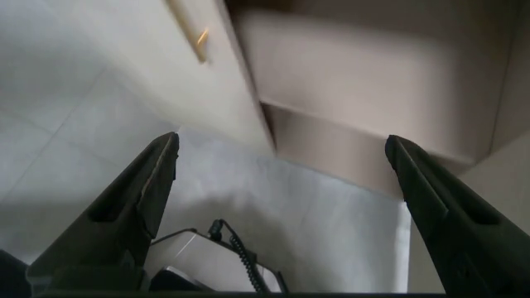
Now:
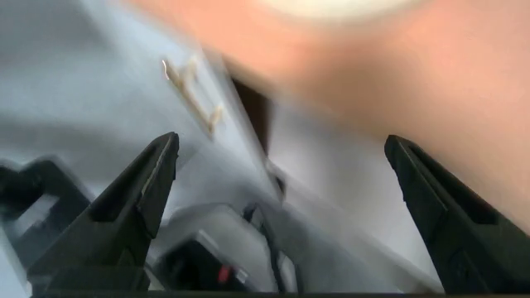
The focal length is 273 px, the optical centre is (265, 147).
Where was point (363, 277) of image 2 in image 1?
[367, 204]
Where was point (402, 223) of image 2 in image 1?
[399, 115]
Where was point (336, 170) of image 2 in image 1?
[324, 87]
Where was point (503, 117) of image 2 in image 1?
out of view
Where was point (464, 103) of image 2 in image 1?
out of view
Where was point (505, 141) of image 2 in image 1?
out of view
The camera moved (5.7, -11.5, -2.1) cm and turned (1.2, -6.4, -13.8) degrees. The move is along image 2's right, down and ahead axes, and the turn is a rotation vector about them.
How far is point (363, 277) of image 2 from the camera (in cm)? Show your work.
Match in image 1: (367, 204)
Lens distortion: small
Corrected for the turn = (367, 204) rotated by (-1.2, 6.4, 13.8) degrees = (385, 240)
Parallax in y = 240 - 277 = -37 px
Pixels from centre = 240 - 147 = 93 px
Depth = (focal length × move down - pixels from centre × move ahead) / parallax = (273 × (-11.5) - 93 × (-2.1)) / (-37) = (-3139.5 - (-195.3)) / (-37) = -2944.2 / (-37) = 79.6 cm
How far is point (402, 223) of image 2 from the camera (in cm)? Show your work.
Match in image 1: (399, 115)
Lens distortion: small
Corrected for the turn = (399, 115) rotated by (-1.2, 6.4, 13.8) degrees = (442, 158)
Parallax in y = 158 - 223 = -65 px
Pixels from centre = 158 - 147 = 11 px
Depth = (focal length × move down - pixels from centre × move ahead) / parallax = (273 × (-11.5) - 11 × (-2.1)) / (-65) = (-3139.5 - (-23.1)) / (-65) = -3116.4 / (-65) = 47.9 cm
